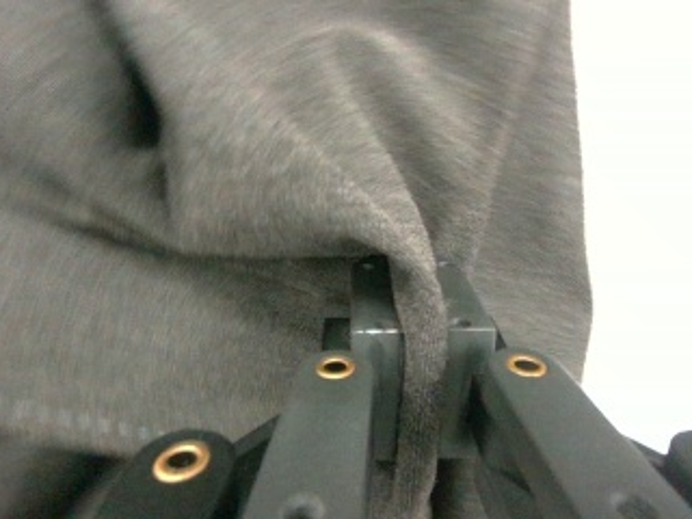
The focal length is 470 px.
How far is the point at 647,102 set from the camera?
0.20 m

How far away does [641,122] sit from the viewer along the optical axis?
19.5cm

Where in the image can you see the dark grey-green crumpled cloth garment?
(230,195)

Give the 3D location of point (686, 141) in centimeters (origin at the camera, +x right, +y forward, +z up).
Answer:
(14.8, 19.7, 5.1)

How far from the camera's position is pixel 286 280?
13.2cm

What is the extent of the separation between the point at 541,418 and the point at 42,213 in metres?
0.12

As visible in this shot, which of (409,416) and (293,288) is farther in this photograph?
(293,288)

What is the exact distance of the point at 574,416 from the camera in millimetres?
61

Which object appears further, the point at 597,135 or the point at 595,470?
the point at 597,135

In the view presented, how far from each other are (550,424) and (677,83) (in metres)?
0.22

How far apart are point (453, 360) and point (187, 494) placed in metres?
0.05

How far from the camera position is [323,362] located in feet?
0.24

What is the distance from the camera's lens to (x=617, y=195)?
18.3 cm

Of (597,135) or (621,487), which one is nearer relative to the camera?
(621,487)

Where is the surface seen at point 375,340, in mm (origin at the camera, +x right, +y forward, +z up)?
(5, 80, -14)

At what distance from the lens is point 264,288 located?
0.433ft

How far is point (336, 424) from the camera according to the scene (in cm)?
6.1
